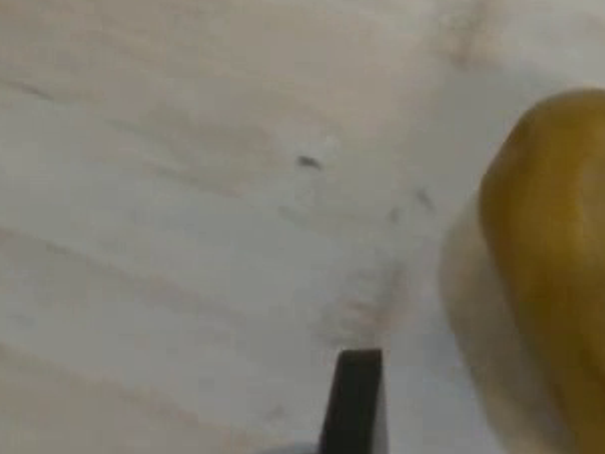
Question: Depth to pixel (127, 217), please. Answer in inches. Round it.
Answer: 11 inches.

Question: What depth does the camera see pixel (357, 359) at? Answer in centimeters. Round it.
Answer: 18 centimeters.

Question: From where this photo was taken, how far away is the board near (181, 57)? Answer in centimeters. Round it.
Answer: 29 centimeters.

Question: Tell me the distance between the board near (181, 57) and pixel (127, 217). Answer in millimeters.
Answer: 41 millimeters.

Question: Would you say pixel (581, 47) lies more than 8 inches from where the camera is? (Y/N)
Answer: Y.

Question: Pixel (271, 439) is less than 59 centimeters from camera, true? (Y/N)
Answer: Y.

